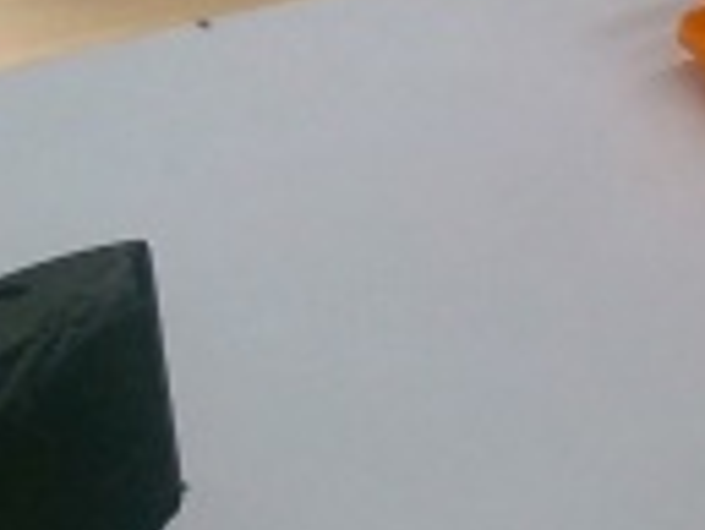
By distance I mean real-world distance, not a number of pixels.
The segment joining the point at (385, 237) and the point at (210, 46) has a length of 4.5 inches.
The point at (642, 265) appears at a camera distance of 13.3 inches.
The range from the camera to the point at (385, 237) is 13.6 inches.
The camera sees the point at (374, 407) at a depth of 11.6 inches.
The point at (46, 68) has a depth from the camera of 15.9 inches.
Seen from the camera, the point at (210, 46) lies at a depth of 16.5 inches.
The point at (314, 183) appears at a camera distance of 14.3 inches.
